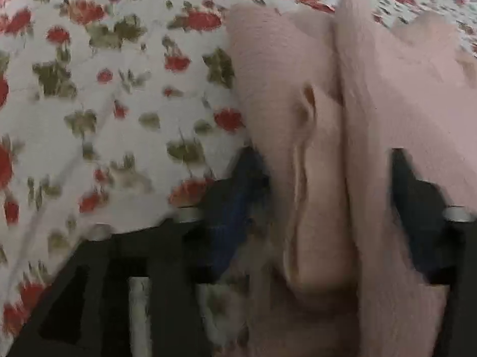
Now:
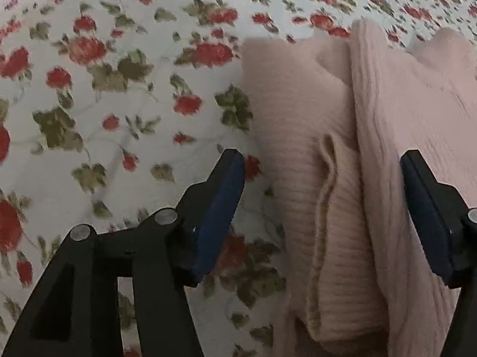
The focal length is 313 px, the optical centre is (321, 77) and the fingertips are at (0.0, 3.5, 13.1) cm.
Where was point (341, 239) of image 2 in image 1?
[320, 185]
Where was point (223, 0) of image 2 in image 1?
out of view
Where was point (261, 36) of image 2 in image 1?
[249, 7]
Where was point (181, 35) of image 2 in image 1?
[174, 3]
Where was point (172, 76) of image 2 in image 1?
[163, 38]
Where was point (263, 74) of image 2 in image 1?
[249, 41]
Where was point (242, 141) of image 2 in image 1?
[225, 97]
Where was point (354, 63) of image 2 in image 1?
[338, 38]
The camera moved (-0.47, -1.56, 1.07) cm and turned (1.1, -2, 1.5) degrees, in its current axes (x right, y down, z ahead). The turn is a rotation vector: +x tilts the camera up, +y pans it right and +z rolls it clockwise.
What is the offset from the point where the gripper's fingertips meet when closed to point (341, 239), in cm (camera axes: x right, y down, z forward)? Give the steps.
Match in image 1: (320, 185)
Lens distortion: too large to triangulate
Depth ~ 9.4 cm
Right of the camera ~ 0.7 cm
Down from the camera ~ 5.4 cm
Offset = (right, down, depth) - fingertips = (0.7, 5.4, 9.4) - (0.0, 3.5, 13.1) = (0.7, 1.9, -3.7) cm
Between the fingers? maybe
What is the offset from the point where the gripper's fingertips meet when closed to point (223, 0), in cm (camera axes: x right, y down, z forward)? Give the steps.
Match in image 1: out of view, so can't triangulate
Depth ~ 20.6 cm
Right of the camera ~ -6.9 cm
Down from the camera ~ -5.4 cm
Offset = (right, down, depth) - fingertips = (-6.9, -5.4, 20.6) - (0.0, 3.5, 13.1) = (-6.9, -8.9, 7.5) cm
Between the fingers? no
